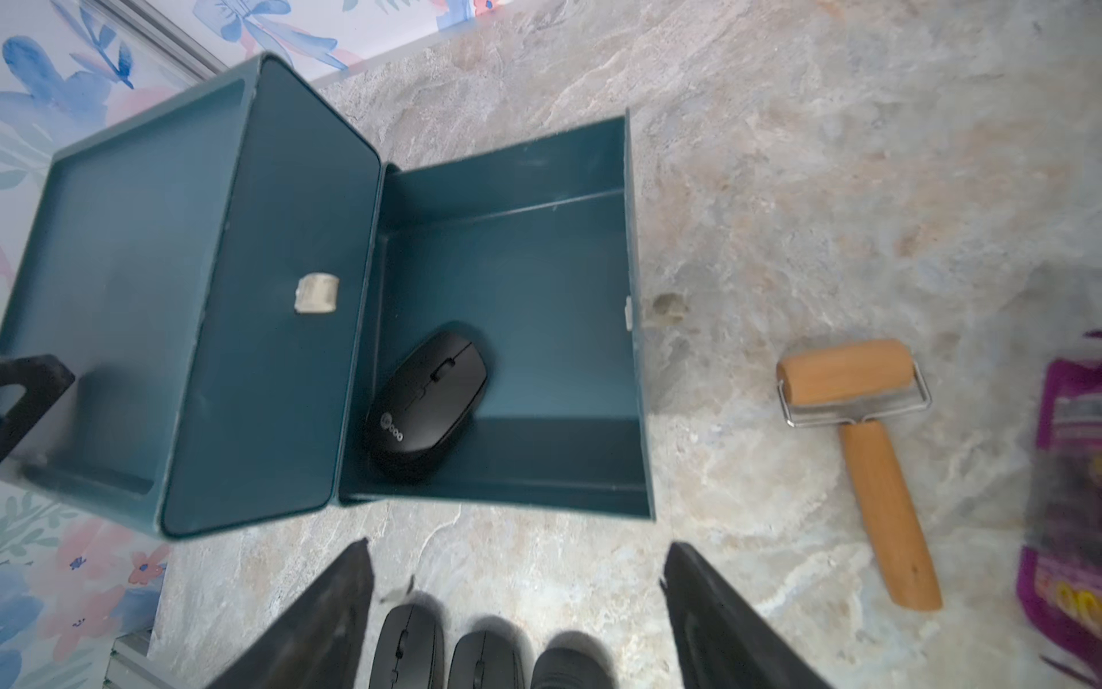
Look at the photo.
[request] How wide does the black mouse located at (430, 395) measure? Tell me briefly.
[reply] Something like 55 mm.
